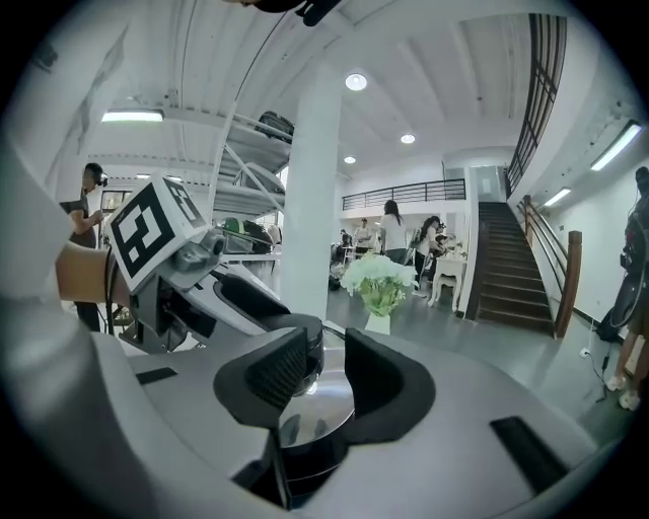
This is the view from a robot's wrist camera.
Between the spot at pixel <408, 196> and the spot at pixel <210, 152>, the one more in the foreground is the spot at pixel <210, 152>.
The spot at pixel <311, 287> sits 0.96 m from the camera.
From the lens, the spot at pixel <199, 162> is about 2.75 m away.
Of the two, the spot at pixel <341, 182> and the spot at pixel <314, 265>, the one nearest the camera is the spot at pixel <314, 265>.
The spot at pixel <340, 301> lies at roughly 2.47 m from the camera.
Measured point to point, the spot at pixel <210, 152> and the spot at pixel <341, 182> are 6.78 m apart.
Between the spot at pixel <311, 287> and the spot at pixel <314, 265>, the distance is 0.14 m.
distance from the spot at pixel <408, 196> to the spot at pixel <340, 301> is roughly 5.86 m
